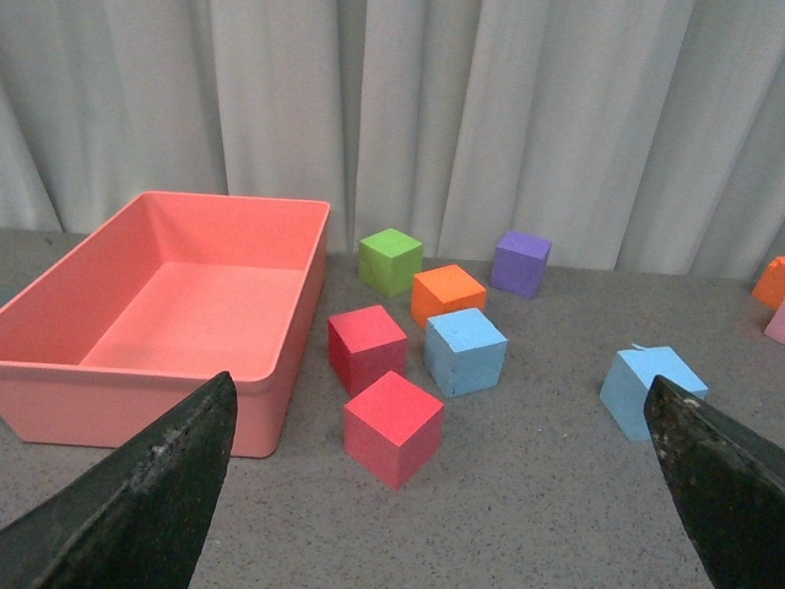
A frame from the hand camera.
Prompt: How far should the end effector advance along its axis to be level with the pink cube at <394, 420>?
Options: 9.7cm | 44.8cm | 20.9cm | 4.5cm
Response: 20.9cm

